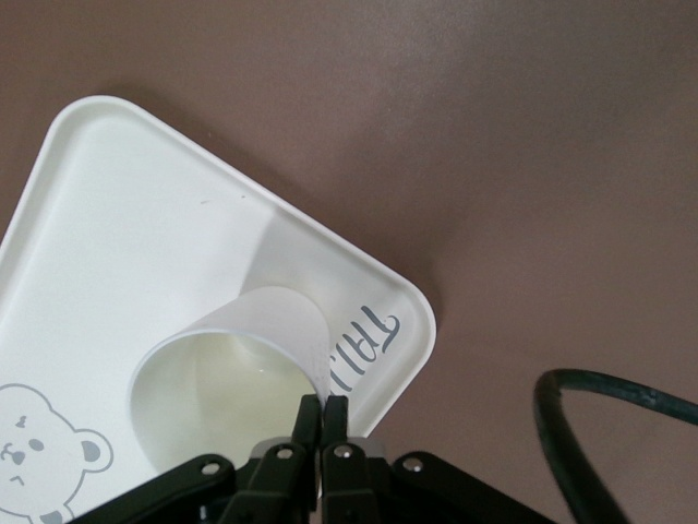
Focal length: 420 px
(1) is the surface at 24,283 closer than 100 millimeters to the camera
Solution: No
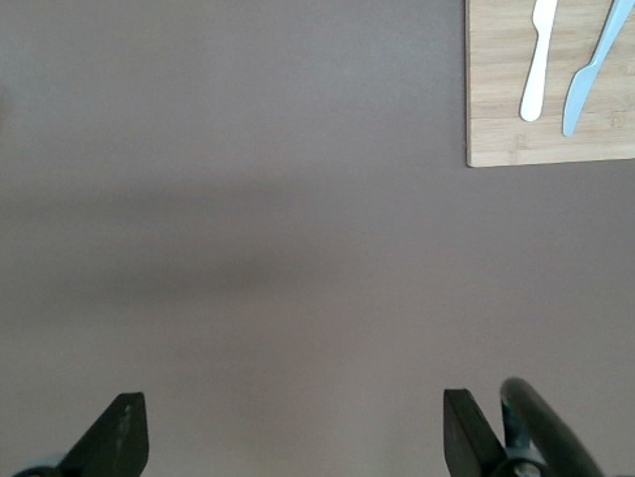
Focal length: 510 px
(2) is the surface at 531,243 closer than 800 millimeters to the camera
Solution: Yes
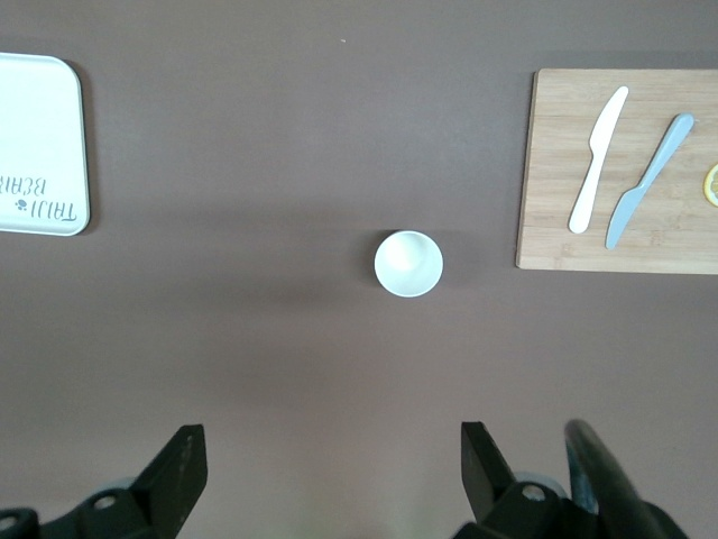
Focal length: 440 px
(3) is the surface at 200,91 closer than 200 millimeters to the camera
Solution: No
